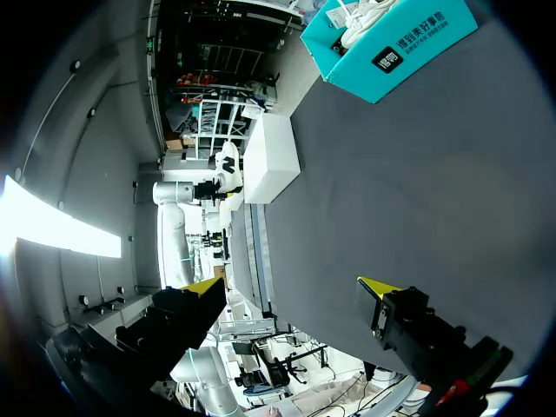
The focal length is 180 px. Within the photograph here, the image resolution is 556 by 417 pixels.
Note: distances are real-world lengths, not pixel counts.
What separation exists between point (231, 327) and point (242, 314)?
243.8cm

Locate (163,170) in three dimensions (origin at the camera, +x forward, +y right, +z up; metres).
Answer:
(4.222, -3.663, 1.238)

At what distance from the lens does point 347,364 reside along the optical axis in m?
1.377

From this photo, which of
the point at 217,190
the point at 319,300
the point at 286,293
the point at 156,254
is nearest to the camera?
the point at 319,300

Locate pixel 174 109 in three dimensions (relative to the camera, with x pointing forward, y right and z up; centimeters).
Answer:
(255.2, -225.2, 201.8)

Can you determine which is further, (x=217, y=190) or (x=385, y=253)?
(x=217, y=190)

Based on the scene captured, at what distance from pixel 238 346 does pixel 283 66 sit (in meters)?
4.625

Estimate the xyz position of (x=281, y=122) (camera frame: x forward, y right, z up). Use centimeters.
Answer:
(73.9, -4.5, 40.3)

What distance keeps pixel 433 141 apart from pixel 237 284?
8.302ft

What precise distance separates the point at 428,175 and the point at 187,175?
5.367 metres

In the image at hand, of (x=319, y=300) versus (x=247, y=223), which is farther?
(x=247, y=223)

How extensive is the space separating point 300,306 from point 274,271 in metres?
0.299

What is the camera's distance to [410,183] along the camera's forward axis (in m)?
0.308

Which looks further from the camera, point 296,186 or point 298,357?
point 298,357

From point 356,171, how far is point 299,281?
1.663 ft

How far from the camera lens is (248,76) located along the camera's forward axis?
2941 mm

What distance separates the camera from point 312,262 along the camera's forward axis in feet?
2.114

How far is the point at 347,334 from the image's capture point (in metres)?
0.460

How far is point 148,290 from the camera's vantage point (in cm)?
341.0

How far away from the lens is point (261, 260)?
127.1cm

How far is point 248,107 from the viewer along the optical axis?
3.133 meters

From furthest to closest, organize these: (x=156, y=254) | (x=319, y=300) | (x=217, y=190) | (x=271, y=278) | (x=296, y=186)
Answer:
1. (x=156, y=254)
2. (x=271, y=278)
3. (x=217, y=190)
4. (x=296, y=186)
5. (x=319, y=300)

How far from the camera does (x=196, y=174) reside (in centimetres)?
453.7
